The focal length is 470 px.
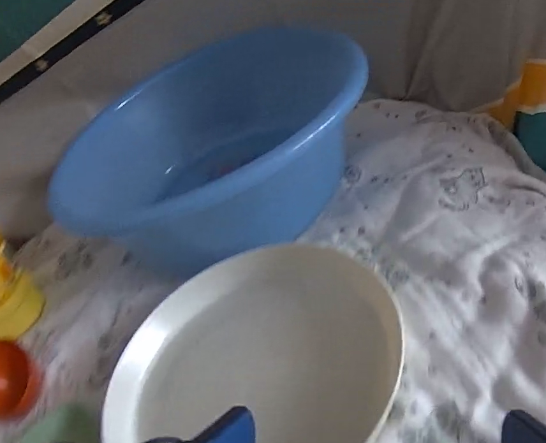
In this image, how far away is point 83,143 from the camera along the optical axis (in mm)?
423

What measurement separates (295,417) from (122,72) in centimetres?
41.1

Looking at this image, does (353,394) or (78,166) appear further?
(78,166)

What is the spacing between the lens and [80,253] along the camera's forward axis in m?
0.47

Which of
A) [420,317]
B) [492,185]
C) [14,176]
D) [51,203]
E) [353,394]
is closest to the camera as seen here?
[353,394]

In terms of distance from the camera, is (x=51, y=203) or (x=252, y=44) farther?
(x=252, y=44)

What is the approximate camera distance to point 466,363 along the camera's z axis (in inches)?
8.36

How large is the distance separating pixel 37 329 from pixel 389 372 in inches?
13.49

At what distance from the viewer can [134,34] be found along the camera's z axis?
0.46 metres

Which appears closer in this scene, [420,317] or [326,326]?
[420,317]

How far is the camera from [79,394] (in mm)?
318

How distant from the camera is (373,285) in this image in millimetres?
266

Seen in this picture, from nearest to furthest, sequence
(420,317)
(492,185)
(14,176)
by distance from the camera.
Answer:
(420,317) → (492,185) → (14,176)

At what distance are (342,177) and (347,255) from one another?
0.11 meters

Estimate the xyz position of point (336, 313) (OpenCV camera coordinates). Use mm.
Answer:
(37, 55, 276)

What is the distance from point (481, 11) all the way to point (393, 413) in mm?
394

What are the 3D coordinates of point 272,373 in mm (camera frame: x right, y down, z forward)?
(-2, 85, 260)

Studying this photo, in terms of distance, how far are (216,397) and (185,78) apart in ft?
1.07

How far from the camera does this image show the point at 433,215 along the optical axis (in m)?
0.31

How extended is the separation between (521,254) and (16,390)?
394 mm

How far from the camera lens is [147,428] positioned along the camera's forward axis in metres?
0.27

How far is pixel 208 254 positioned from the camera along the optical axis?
333mm

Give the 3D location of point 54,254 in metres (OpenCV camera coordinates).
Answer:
(-0.242, 0.026, 0.481)
